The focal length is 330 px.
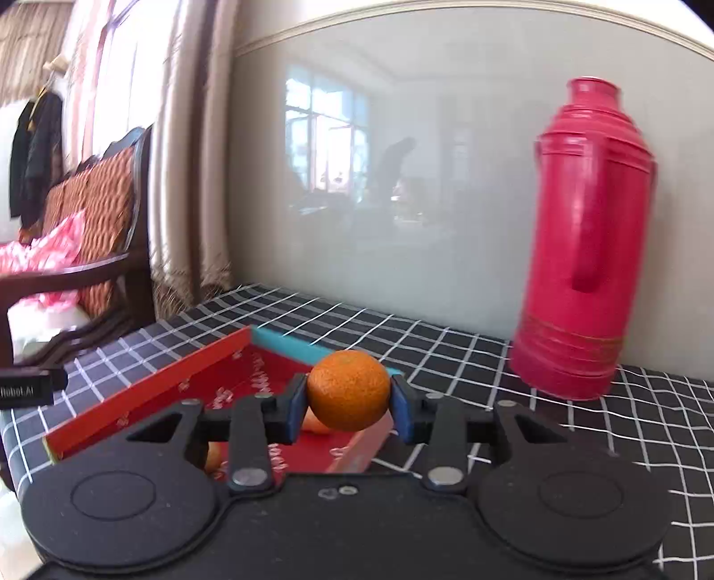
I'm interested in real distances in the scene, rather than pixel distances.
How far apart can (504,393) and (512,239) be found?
0.224 metres

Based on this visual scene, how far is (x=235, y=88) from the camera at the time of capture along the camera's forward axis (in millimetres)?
592

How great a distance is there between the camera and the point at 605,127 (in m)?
0.214

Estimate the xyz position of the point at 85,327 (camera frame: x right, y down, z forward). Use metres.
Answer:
(-0.620, 0.058, 0.596)

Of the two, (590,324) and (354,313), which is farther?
(354,313)

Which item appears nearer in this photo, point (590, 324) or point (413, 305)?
point (590, 324)

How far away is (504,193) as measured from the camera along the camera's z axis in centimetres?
41.4

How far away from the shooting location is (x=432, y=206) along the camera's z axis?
47.3 cm

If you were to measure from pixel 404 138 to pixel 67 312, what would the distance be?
958 mm

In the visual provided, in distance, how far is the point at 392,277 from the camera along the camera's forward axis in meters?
0.533

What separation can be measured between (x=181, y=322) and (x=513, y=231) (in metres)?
0.505

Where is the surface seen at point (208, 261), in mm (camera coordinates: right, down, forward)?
(-283, -83, 623)

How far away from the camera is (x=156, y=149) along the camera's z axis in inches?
21.04

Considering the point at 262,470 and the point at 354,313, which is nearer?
the point at 262,470

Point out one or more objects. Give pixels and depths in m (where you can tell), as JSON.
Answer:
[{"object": "orange mandarin", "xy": [348, 389]}, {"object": "glossy grey wall", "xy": [401, 178], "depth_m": 0.483}, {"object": "tall pink thermos", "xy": [580, 249], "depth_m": 0.246}, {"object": "red box", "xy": [147, 393], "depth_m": 0.224}]

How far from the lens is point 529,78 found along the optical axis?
0.340m

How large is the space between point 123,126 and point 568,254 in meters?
1.578

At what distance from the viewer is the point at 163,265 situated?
0.590 meters
